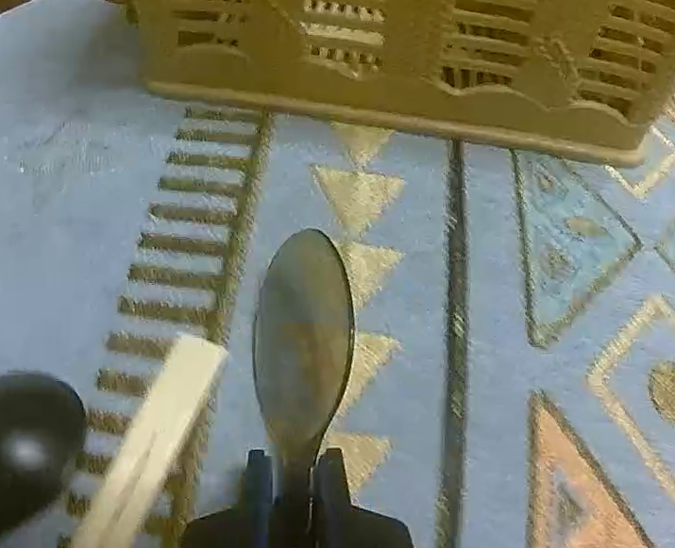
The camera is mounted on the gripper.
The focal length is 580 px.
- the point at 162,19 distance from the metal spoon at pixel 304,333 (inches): 4.4
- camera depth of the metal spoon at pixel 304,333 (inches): 5.5
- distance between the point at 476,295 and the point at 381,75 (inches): 2.9
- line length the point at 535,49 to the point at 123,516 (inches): 6.5
